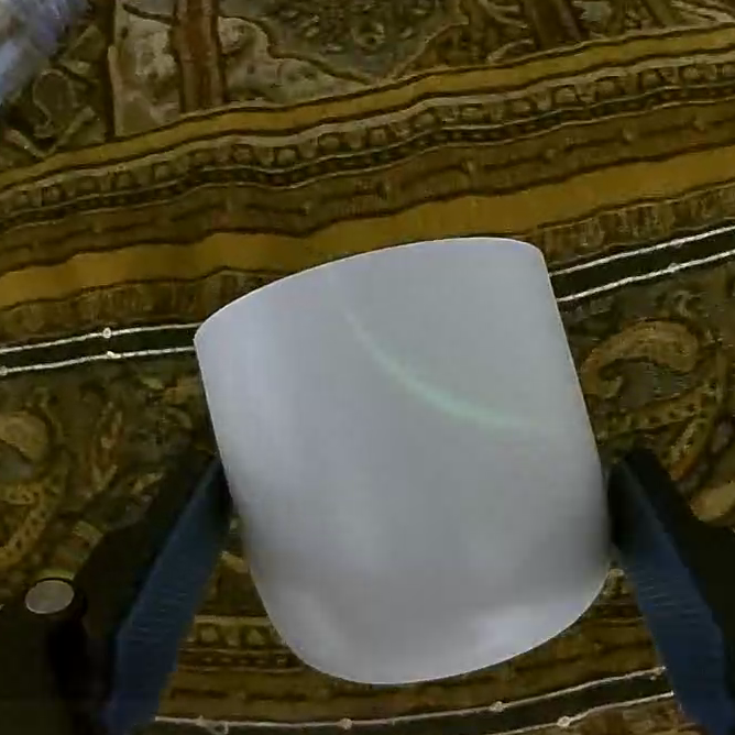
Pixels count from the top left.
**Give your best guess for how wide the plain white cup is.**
about 5.7 centimeters

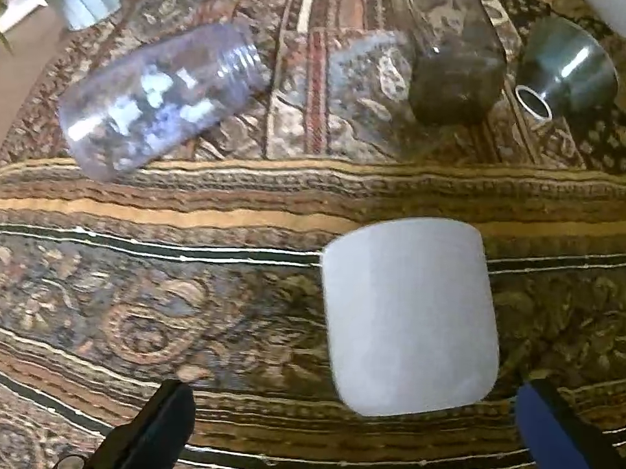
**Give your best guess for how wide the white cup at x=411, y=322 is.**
about 6.0 centimeters

